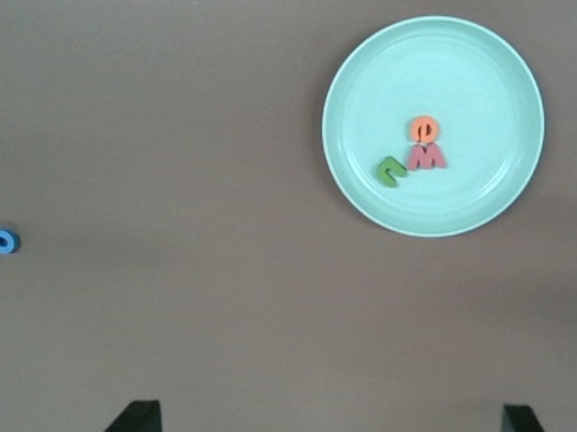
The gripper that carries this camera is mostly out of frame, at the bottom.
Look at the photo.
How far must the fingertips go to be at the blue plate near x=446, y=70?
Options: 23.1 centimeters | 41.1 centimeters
41.1 centimeters
